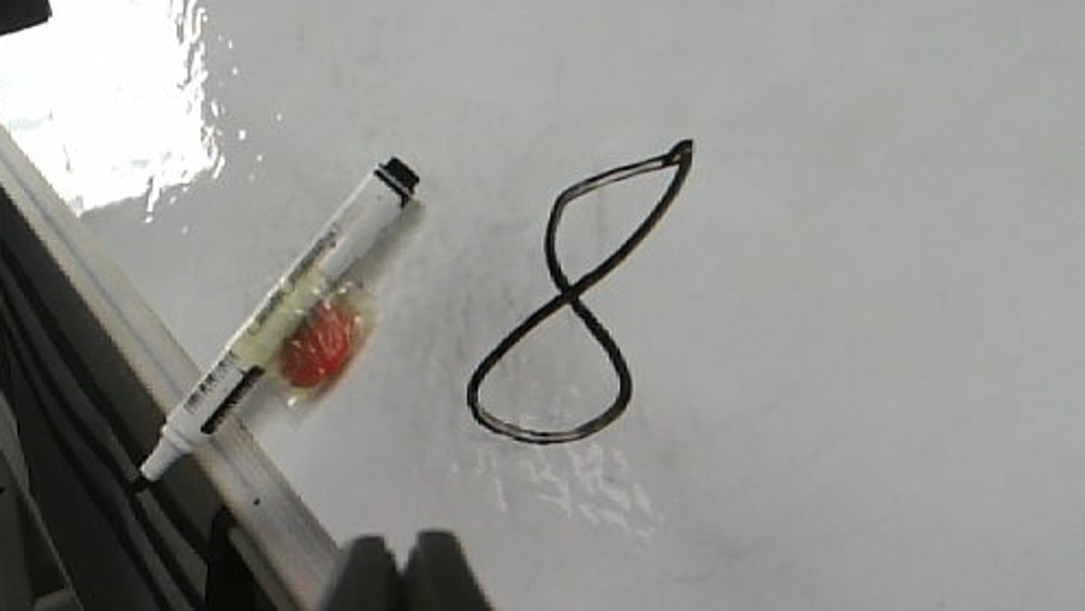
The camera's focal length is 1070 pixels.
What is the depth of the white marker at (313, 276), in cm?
34.8
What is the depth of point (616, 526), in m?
0.27
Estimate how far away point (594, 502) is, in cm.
27.5
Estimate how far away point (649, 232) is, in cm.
29.6
